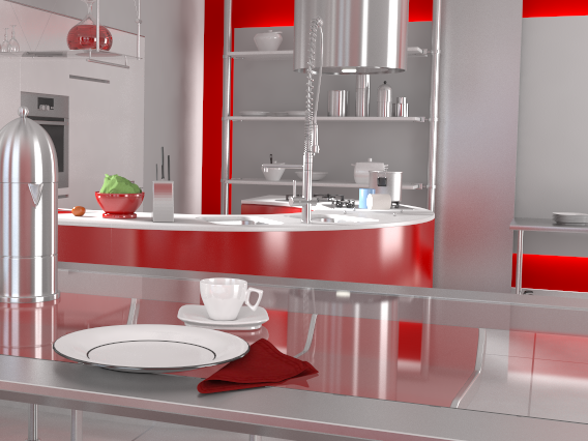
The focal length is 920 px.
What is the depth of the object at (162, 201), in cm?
406.2
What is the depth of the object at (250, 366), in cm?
95.7
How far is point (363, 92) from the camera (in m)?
7.01
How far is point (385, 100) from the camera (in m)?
6.89
